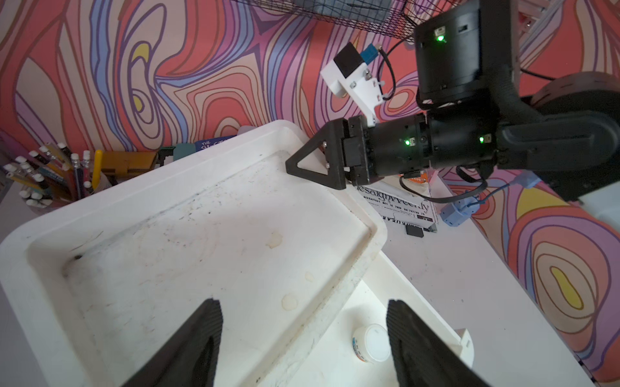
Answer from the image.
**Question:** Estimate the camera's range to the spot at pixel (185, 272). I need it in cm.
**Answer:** 19

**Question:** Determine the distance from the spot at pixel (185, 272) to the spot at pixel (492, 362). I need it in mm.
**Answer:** 589

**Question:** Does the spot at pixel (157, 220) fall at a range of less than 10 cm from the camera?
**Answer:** No.

